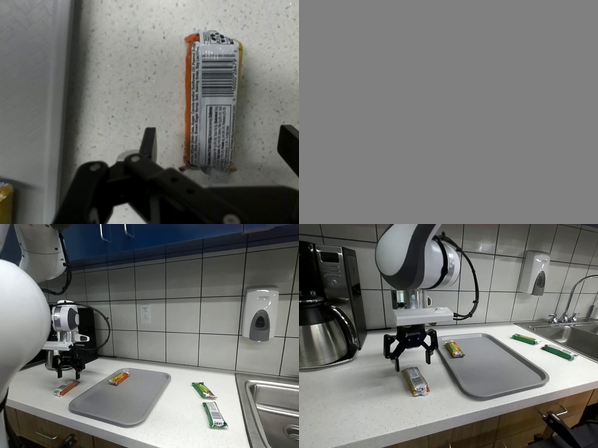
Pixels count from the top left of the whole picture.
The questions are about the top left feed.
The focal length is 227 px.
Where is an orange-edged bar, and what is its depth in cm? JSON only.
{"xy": [213, 103], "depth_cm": 17.4}
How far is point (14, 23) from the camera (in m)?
0.18
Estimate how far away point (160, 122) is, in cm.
20.4
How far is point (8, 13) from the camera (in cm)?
17.9
